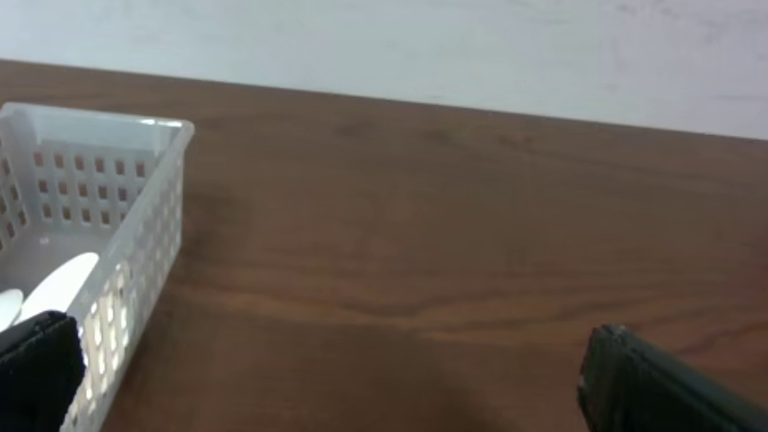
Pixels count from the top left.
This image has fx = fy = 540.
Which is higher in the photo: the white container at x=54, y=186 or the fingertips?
The white container at x=54, y=186.
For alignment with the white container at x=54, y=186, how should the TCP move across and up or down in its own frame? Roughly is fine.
18 centimetres left, 9 centimetres down.
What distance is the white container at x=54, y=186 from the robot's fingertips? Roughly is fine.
32 centimetres.
